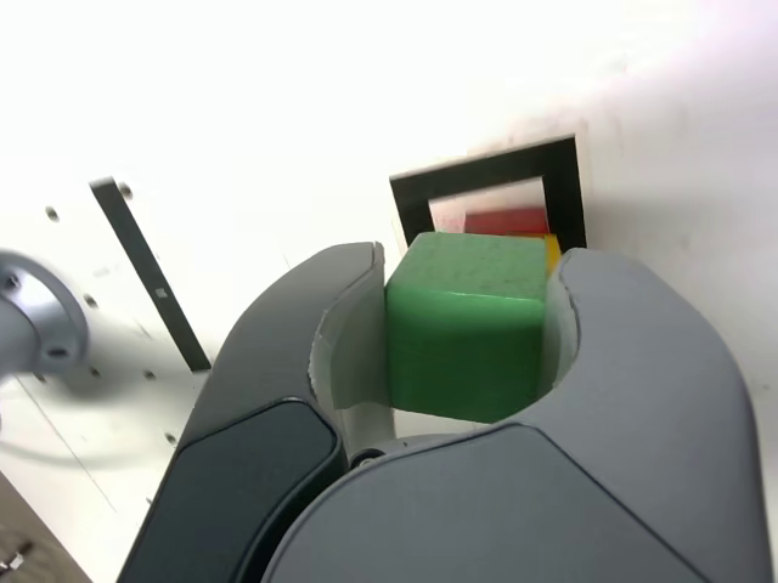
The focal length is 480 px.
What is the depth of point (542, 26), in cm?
21.6
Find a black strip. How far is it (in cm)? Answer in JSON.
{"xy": [110, 197], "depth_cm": 30.3}
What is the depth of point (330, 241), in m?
0.287
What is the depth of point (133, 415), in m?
0.398
